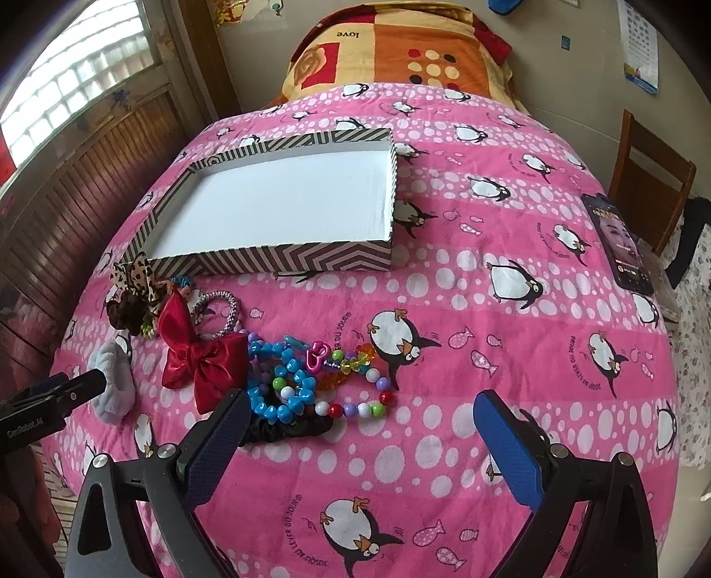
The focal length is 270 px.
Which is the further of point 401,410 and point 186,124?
point 186,124

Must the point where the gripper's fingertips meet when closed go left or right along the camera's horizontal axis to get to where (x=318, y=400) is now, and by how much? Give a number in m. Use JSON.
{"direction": "left", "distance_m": 0.029}

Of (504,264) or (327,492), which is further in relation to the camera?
(504,264)

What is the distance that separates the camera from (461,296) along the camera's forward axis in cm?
21.1

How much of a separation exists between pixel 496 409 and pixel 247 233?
285 millimetres

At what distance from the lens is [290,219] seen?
0.28m

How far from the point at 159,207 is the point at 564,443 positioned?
0.53 metres

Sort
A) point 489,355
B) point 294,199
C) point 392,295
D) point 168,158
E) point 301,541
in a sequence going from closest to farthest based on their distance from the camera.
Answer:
point 301,541
point 489,355
point 392,295
point 294,199
point 168,158

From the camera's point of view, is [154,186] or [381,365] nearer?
[381,365]

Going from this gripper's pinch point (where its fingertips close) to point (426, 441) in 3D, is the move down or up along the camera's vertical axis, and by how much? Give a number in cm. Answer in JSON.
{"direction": "down", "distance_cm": 4.4}

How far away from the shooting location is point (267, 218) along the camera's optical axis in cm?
28.3

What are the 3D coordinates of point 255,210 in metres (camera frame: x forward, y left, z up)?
(0.295, 0.123, 0.125)

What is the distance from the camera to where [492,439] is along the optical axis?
0.09m

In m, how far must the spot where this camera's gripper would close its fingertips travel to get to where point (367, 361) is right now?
0.05

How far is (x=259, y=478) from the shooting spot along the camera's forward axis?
155 millimetres

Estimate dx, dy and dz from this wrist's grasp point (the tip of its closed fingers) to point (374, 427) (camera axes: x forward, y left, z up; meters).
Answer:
(0.039, -0.010, -0.037)

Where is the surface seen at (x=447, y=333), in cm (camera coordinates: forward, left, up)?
(19.6, -6.6, -1.4)

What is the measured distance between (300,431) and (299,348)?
59mm

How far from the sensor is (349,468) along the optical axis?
15.6 centimetres

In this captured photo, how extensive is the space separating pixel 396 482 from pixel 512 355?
122mm

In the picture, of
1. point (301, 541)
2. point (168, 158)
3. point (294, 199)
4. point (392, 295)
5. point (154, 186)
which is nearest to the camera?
point (301, 541)

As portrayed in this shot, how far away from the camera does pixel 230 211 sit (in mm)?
302

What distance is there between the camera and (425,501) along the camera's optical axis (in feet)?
0.46

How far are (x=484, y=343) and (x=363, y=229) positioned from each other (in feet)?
0.50

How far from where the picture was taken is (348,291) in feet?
0.74

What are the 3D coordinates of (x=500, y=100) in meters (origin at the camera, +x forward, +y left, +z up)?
(0.379, -0.295, 0.447)

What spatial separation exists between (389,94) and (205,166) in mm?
352
